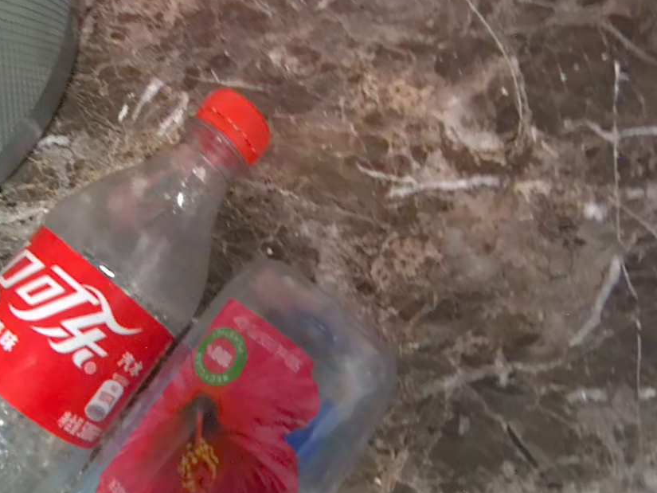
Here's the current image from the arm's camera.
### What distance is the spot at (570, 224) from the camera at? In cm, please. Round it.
25

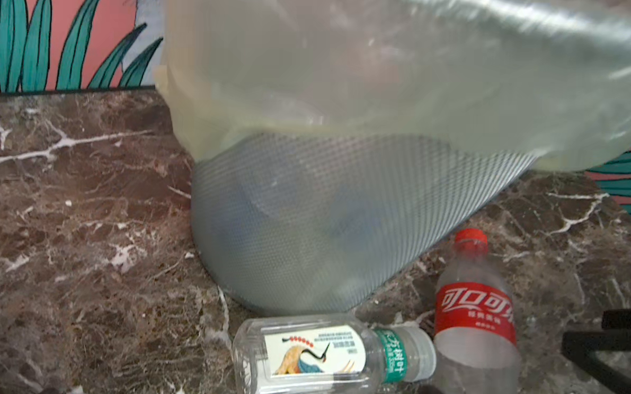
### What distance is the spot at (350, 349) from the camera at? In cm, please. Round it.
28

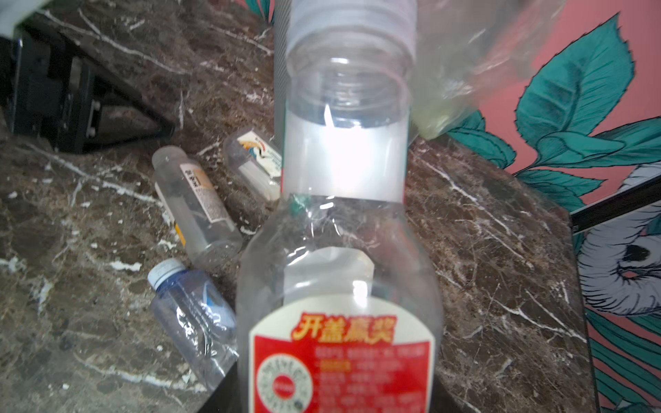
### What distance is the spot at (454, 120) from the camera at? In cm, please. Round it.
23

